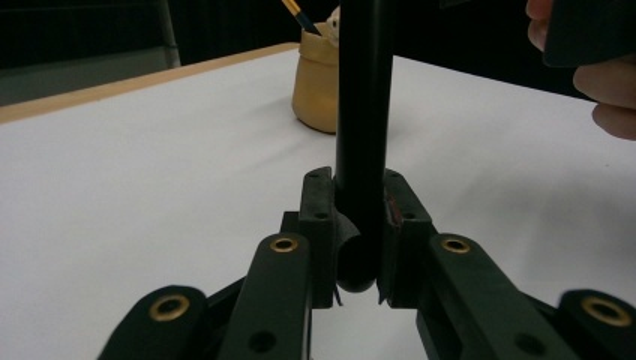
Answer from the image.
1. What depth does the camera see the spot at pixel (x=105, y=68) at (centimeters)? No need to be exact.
141 cm.
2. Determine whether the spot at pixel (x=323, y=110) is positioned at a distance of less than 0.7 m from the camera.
Yes.
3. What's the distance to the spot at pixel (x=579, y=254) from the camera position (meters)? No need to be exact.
0.19 m.
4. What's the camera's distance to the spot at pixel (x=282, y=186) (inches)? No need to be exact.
9 in.
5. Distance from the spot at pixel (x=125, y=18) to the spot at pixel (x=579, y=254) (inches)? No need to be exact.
68 in.
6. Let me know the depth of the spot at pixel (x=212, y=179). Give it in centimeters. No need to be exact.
23 cm.
